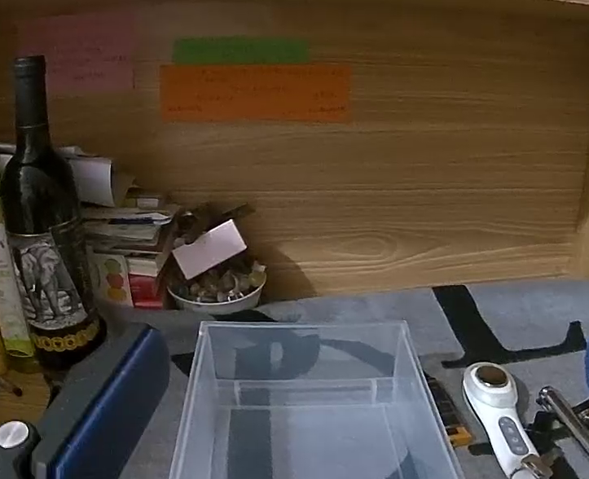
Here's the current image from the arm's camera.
Is the point at (337, 408) less than 90 cm from the camera? Answer yes or no.
Yes.
How much distance separates the camera from the point at (550, 358)? Reply in plain English.
The depth is 45.0 cm.
Along the viewing direction, how far away is the point at (564, 38)? Reply in plain English.
50.8 cm or so.
How far is the point at (564, 38) located from the point at (550, 358)? Reply in plain English.
~38.2 cm
Report the point-to-point distance between the point at (511, 476) and the point at (515, 432). Reply in plain English.
Best guess: 4.4 cm.
I want to know how far the point at (337, 408) is from the point at (176, 319). Reply in plain English.
Roughly 18.2 cm.
